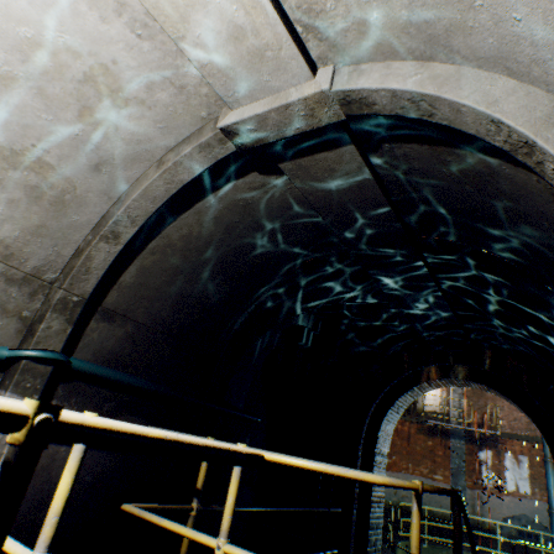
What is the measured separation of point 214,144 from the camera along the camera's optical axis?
350 cm

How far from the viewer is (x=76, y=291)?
12.2 feet

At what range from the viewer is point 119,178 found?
373cm

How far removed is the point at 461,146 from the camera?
289 centimetres

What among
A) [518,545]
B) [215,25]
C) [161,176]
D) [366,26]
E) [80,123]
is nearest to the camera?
[366,26]

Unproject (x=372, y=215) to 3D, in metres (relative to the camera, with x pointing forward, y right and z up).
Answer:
(4.35, 1.07, 0.69)

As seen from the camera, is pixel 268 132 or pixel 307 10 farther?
pixel 268 132

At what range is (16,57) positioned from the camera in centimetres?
283

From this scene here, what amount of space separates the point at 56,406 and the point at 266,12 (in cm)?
264

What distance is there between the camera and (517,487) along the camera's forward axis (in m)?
18.8

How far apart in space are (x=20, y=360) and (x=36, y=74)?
7.59ft

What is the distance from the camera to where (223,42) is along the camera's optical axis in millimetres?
2736

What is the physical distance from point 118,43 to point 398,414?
29.0 feet

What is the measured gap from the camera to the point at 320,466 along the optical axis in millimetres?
2228

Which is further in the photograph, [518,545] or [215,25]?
[518,545]

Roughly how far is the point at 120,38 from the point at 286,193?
215 centimetres

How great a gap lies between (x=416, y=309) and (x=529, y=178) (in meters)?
4.25

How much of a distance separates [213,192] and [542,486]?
21547 mm

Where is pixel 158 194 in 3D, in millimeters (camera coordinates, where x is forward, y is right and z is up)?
(3769, -1132, 800)

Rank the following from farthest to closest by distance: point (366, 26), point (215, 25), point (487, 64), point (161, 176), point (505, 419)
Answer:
1. point (505, 419)
2. point (161, 176)
3. point (215, 25)
4. point (366, 26)
5. point (487, 64)

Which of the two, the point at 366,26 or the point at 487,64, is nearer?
the point at 487,64

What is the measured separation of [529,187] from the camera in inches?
105

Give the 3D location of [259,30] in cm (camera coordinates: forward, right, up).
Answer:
(260, -12, 169)
